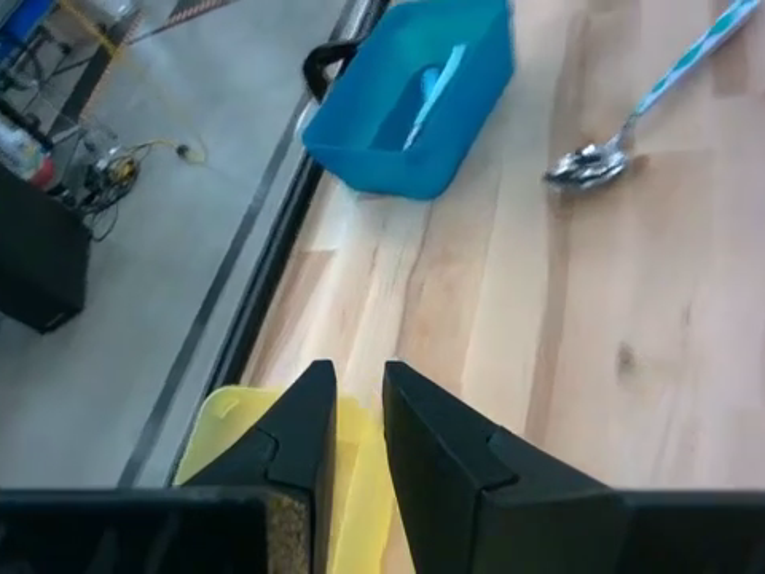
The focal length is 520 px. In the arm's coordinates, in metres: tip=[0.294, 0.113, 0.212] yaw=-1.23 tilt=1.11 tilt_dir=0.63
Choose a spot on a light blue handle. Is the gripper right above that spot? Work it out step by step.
Light blue handle: at (706, 45)
Going straight down, the gripper lands at: (553, 572)
Offset right in the image ~ 0.196 m
Offset up in the image ~ 0.308 m
Image right, in the arm's axes = (cos(yaw), sin(yaw)) = (cos(-1.23), sin(-1.23)) = (0.334, -0.942)
Image up, in the arm's axes = (-sin(yaw), cos(yaw)) = (0.942, 0.334)
Move = offset right * image right + offset up * image up = 0.196 * (0.334, -0.942) + 0.308 * (0.942, 0.334) = (0.356, -0.082) m
Goal = tip + move = (0.294, 0.113) + (0.356, -0.082) = (0.650, 0.031) m
Distance to move = sqrt(0.356**2 + (-0.082)**2) = 0.365 m
Lined up (within 0.02 m)? 0.365 >= 0.02, so no
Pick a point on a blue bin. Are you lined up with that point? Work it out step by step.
Blue bin: at (362, 121)
Going straight down, the gripper lands at: (553, 572)
Offset right in the image ~ -0.058 m
Offset up in the image ~ 0.386 m
Image right, in the arm's axes = (cos(yaw), sin(yaw)) = (cos(-1.23), sin(-1.23)) = (0.334, -0.942)
Image up, in the arm's axes = (-sin(yaw), cos(yaw)) = (0.942, 0.334)
Move = offset right * image right + offset up * image up = -0.058 * (0.334, -0.942) + 0.386 * (0.942, 0.334) = (0.344, 0.184) m
Goal = tip + move = (0.294, 0.113) + (0.344, 0.184) = (0.638, 0.297) m
Distance to move = sqrt(0.344**2 + 0.184**2) = 0.390 m
Lined up (within 0.02 m)? 0.390 >= 0.02, so no
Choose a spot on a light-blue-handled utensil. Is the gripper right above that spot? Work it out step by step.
Light-blue-handled utensil: at (592, 166)
Going straight down, the gripper lands at: (553, 572)
Offset right in the image ~ 0.097 m
Offset up in the image ~ 0.234 m
Image right, in the arm's axes = (cos(yaw), sin(yaw)) = (cos(-1.23), sin(-1.23)) = (0.334, -0.942)
Image up, in the arm's axes = (-sin(yaw), cos(yaw)) = (0.942, 0.334)
Move = offset right * image right + offset up * image up = 0.097 * (0.334, -0.942) + 0.234 * (0.942, 0.334) = (0.253, -0.013) m
Goal = tip + move = (0.294, 0.113) + (0.253, -0.013) = (0.547, 0.100) m
Distance to move = sqrt(0.253**2 + (-0.013)**2) = 0.253 m
Lined up (within 0.02 m)? 0.253 >= 0.02, so no
